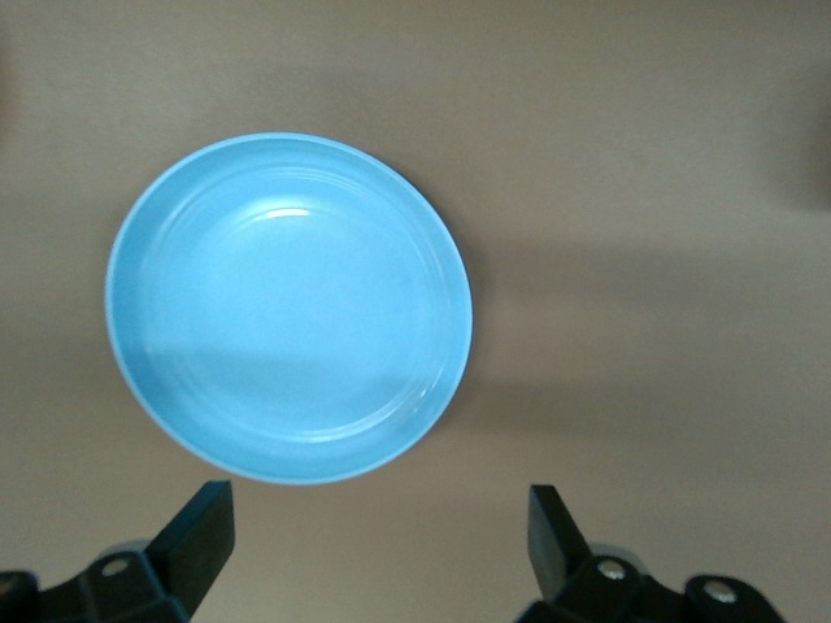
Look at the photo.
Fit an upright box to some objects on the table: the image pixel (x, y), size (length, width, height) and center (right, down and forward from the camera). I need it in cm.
1. blue plate: [287, 308], [19.4, 19.4, 2.0], [-7.0, 0.4, 28.8] cm

